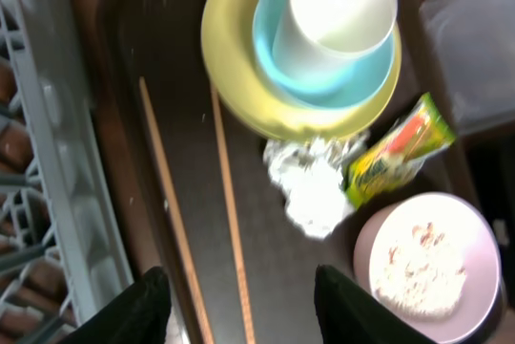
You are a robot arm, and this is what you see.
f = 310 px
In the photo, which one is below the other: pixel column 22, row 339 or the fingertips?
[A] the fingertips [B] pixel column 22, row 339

B

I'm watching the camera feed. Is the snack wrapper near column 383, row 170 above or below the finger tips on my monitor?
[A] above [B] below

A

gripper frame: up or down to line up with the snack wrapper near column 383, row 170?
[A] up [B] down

B

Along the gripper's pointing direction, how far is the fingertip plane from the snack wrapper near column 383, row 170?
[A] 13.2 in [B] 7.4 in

B

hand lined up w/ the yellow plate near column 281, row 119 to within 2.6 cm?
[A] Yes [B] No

B

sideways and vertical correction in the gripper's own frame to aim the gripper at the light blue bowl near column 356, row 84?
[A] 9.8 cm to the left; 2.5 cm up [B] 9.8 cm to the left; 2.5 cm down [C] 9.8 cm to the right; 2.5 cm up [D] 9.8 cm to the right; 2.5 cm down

C

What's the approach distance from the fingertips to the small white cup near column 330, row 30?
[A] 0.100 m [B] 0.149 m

B

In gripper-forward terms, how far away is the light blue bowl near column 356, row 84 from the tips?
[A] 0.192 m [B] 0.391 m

A

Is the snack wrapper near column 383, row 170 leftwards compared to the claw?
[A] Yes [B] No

B

